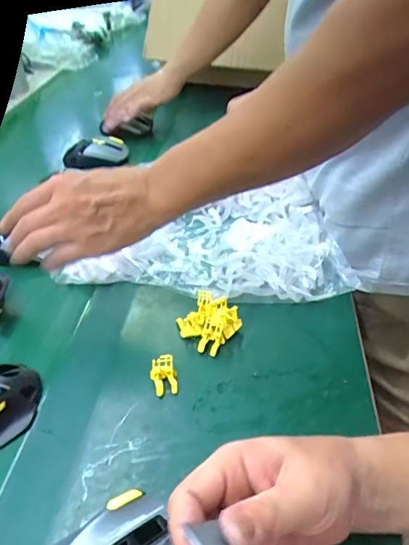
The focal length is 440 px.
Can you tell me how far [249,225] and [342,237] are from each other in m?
0.134

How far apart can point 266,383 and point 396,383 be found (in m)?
0.361

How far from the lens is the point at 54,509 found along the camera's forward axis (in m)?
0.324

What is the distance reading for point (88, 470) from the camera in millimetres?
350

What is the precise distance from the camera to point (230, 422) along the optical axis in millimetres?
383

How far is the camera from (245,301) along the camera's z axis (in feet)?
1.639

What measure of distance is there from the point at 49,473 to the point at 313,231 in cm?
40.3

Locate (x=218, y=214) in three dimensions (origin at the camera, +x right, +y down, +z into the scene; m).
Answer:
(0.020, -0.083, 0.630)

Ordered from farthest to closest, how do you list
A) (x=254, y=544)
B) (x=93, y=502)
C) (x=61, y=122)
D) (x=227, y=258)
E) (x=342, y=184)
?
(x=61, y=122) > (x=227, y=258) > (x=342, y=184) > (x=93, y=502) > (x=254, y=544)

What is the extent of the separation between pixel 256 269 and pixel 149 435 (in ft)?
0.773

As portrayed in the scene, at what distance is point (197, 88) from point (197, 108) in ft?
0.239

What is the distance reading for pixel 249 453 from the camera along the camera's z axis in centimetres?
25.8

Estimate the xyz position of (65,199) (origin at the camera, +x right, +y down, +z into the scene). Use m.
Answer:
(-0.125, -0.066, 0.395)

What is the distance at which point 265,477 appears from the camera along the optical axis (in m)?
0.250

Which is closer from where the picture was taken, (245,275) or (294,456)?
(294,456)

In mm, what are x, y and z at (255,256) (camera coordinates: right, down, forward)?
(63, -20, 540)

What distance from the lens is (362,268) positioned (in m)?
0.512

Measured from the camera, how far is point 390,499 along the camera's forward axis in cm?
28.3

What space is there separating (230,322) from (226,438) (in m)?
0.124

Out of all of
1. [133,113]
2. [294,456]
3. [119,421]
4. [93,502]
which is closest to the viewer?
[294,456]

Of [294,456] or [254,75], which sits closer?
[294,456]

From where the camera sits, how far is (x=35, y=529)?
0.312m
